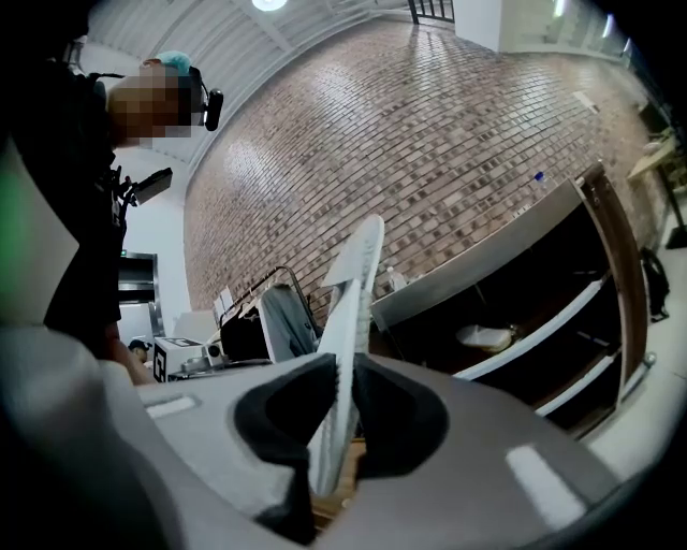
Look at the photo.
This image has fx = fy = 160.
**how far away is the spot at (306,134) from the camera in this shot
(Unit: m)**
roughly 1.174 m

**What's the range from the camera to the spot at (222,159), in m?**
roughly 1.874 m

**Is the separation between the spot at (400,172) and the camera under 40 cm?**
no

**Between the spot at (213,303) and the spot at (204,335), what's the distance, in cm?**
roughly 42.1 cm

